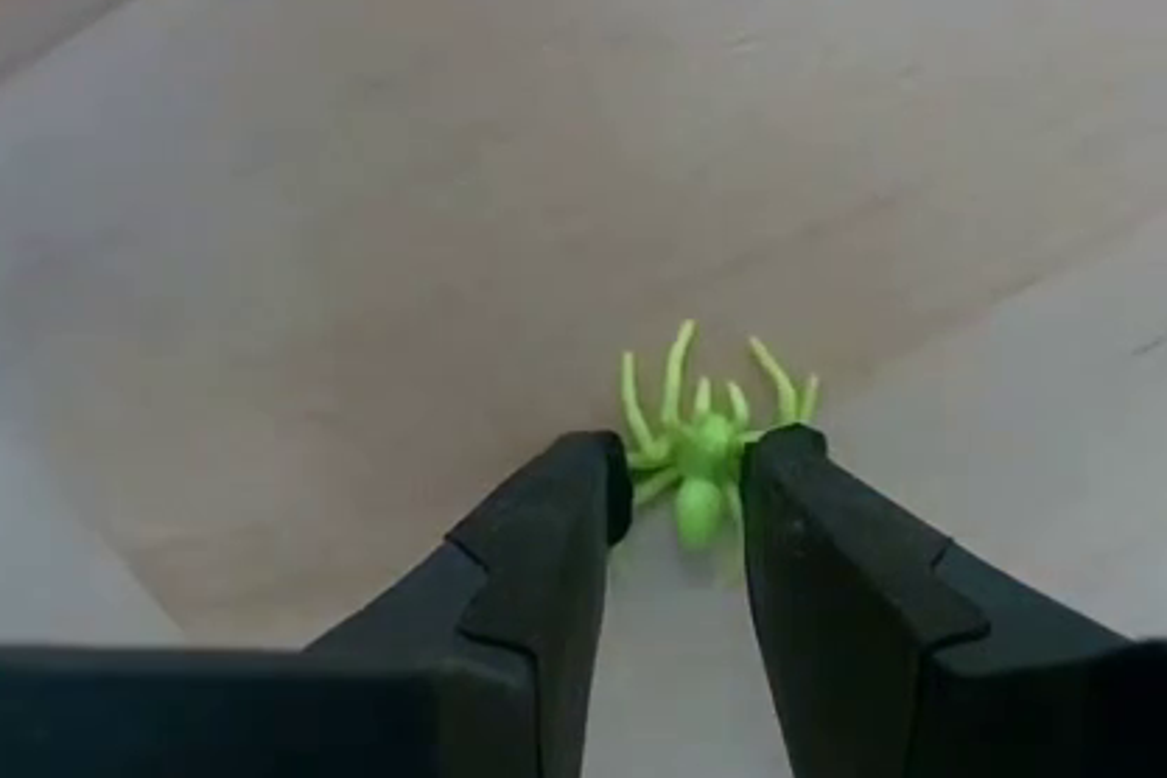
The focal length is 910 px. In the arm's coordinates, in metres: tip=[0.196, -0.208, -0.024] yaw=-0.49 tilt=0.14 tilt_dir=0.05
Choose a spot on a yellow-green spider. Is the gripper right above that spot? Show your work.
Yellow-green spider: at (692, 477)
Where the gripper would land: (677, 472)
Offset right in the image ≈ 0.000 m
Offset up in the image ≈ 0.004 m
Image right, in the arm's axes = (cos(yaw), sin(yaw)) = (cos(-0.49), sin(-0.49)) = (0.882, -0.471)
Image up, in the arm's axes = (-sin(yaw), cos(yaw)) = (0.471, 0.882)
Move = offset right · image right + offset up · image up = 0.000 · (0.882, -0.471) + 0.004 · (0.471, 0.882) = (0.002, 0.004) m
Target = tip + move = (0.196, -0.208) + (0.002, 0.004) = (0.198, -0.204) m
Length of the move = √(0.002² + 0.004²) = 0.004 m
Lined up (within 0.02 m)? 0.004 < 0.02, so yes
